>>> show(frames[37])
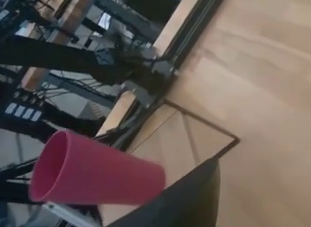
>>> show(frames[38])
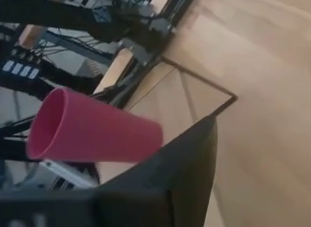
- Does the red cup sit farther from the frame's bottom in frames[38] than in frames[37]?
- yes
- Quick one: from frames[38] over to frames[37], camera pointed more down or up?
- up
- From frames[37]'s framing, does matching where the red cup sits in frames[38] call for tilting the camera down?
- yes
